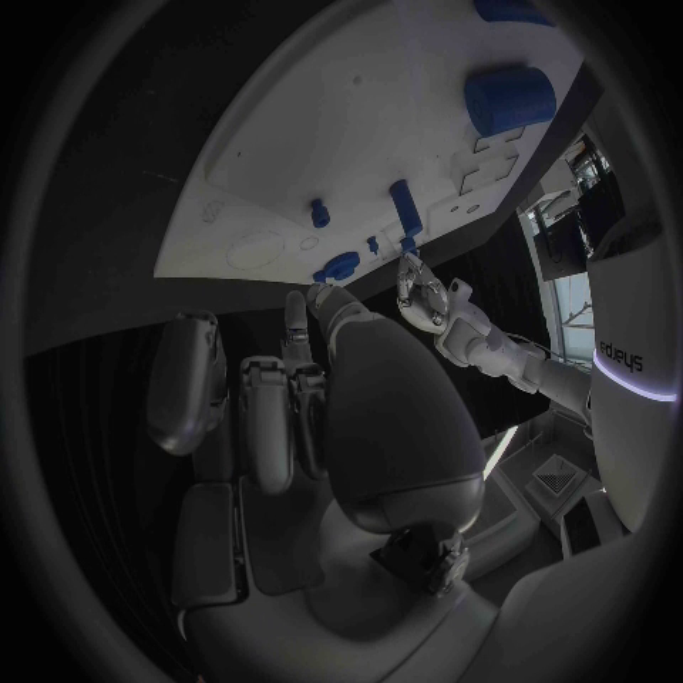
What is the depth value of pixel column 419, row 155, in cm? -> around 10.8 centimeters
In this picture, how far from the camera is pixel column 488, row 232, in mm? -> around 444 millimeters
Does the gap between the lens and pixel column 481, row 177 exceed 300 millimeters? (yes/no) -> no
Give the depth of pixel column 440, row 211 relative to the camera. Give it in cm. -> around 21.9 centimeters
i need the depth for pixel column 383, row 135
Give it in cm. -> around 8.7 centimeters
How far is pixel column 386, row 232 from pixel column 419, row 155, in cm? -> around 13.5 centimeters
